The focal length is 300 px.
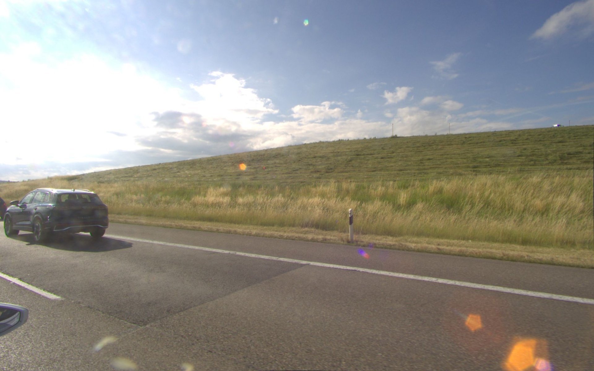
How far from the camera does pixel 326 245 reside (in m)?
9.27

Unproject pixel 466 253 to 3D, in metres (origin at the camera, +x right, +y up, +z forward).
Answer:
(4.33, -1.55, 7.76)

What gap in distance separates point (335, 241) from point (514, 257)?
4653mm

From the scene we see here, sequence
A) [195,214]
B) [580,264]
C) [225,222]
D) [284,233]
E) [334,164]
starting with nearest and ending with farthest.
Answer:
[580,264]
[284,233]
[225,222]
[195,214]
[334,164]

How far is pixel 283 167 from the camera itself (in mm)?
48055

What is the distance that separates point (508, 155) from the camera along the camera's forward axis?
35486 mm

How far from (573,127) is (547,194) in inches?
2240

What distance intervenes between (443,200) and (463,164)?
57.7ft

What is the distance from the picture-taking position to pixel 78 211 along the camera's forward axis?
918 cm

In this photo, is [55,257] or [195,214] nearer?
[55,257]

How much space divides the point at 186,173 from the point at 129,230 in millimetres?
45969

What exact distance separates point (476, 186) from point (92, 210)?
62.4 feet

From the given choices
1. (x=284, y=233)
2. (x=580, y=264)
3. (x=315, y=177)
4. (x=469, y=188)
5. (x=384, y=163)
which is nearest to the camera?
(x=580, y=264)

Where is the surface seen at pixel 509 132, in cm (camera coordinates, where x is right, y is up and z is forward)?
(4304, 1153, 6177)

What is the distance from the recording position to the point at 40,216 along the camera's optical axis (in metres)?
9.40

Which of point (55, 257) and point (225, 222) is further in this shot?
point (225, 222)

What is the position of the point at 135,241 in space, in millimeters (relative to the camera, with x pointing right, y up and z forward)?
(-5133, -1534, 9601)

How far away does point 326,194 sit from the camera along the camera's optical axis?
73.1 ft

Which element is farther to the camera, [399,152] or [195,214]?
[399,152]

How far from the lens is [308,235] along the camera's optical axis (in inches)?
433

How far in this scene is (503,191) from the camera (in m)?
17.3

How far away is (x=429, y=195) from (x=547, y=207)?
5623 millimetres

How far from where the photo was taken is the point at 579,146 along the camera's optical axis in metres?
35.0
